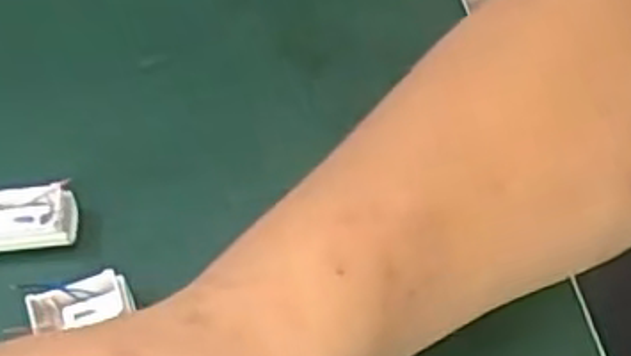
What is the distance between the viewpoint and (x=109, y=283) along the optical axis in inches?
14.52

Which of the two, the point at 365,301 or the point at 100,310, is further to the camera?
the point at 100,310

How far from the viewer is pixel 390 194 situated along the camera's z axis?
282 millimetres

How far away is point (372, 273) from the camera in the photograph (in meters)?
0.261

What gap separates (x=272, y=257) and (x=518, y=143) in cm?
8.5

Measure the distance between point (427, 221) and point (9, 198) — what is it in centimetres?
19.0

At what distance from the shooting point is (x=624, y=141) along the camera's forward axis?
0.309 m

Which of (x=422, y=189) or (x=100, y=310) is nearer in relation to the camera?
(x=422, y=189)

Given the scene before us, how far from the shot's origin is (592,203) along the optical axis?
0.309m

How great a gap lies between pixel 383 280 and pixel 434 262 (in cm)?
2.1

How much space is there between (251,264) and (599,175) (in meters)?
0.117

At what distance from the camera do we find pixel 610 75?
1.010 ft

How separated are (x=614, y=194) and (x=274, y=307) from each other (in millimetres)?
126

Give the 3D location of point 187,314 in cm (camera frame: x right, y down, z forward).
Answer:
(-3.0, 3.3, 24.4)

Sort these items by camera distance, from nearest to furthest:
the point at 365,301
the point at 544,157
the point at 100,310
1. the point at 365,301
2. the point at 544,157
3. the point at 100,310

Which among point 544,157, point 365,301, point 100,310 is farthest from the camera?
point 100,310

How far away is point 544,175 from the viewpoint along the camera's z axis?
30.0 cm

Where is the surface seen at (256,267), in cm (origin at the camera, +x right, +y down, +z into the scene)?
(-1.5, 2.4, 26.2)

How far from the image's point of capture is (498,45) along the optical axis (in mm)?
316

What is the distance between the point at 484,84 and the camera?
12.05 inches

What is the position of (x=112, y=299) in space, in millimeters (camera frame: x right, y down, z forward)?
(-72, 44, 366)

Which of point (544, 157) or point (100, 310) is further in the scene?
point (100, 310)

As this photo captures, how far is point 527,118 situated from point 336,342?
3.78 inches
